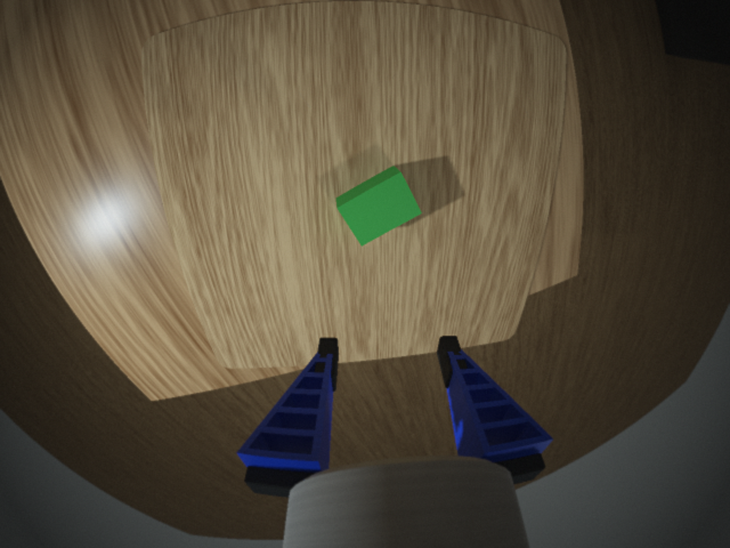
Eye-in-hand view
> Let me know the depth of the block at (378,206).
[A] 109 millimetres [B] 208 millimetres [C] 397 millimetres [D] 758 millimetres
[B] 208 millimetres
> Give the 3D distance separating the point at (335,264) and the point at (566,274).
[A] 257 millimetres [B] 656 millimetres [C] 161 millimetres [D] 411 millimetres
[A] 257 millimetres
> What's the camera's distance to the point at (443,317)?
[A] 301 millimetres [B] 157 millimetres [C] 578 millimetres
[A] 301 millimetres
> What's the distance from my viewpoint to the point at (566,274)?
[A] 110 millimetres [B] 298 millimetres [C] 181 millimetres [D] 67 millimetres
[B] 298 millimetres
> What's the distance from my viewpoint to the point at (335,264)?
[A] 99 millimetres [B] 62 millimetres [C] 159 millimetres [D] 255 millimetres
[D] 255 millimetres
